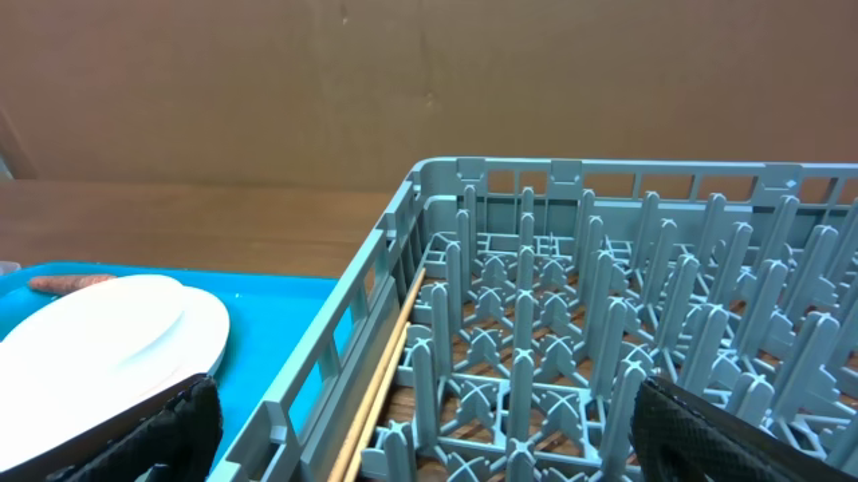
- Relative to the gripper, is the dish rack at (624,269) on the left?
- no
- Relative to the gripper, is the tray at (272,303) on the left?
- yes
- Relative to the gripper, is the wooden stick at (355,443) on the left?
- yes
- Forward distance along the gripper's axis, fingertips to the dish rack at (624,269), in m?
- 0.303 m
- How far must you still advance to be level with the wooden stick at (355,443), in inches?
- 4.2 in
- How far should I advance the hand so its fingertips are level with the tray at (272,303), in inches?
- 11.1 in
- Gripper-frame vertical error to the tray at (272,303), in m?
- down: 0.159 m
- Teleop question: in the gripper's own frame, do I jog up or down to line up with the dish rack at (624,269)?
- down
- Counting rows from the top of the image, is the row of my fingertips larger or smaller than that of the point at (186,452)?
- smaller
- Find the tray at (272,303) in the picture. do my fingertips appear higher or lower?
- lower
